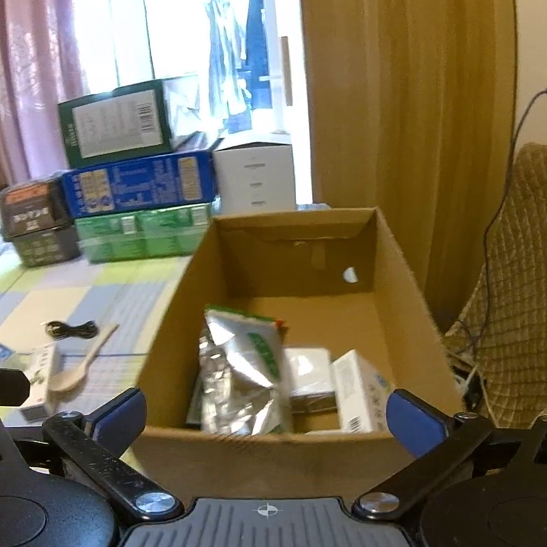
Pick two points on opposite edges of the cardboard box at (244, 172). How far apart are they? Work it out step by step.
Real size ≈ 12.7 cm
Opposite edges: (216, 174), (293, 169)
Size in pixels = sqrt((293 - 216)^2 + (174 - 169)^2) = 77 px
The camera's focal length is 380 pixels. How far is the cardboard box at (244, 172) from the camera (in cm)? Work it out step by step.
Distance = focal length * real size / size in pixels = 380 * 12.7 / 77 = 62.7 cm
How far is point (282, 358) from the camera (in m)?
0.366
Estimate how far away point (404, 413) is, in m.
0.112
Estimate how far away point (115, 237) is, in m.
0.656
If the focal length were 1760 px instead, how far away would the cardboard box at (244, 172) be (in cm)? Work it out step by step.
Distance = focal length * real size / size in pixels = 1760 * 12.7 / 77 = 290.3 cm
